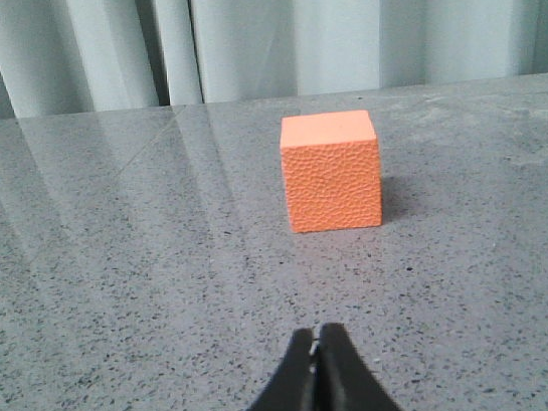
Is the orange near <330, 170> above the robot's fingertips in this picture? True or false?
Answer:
true
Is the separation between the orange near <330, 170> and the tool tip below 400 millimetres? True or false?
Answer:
true
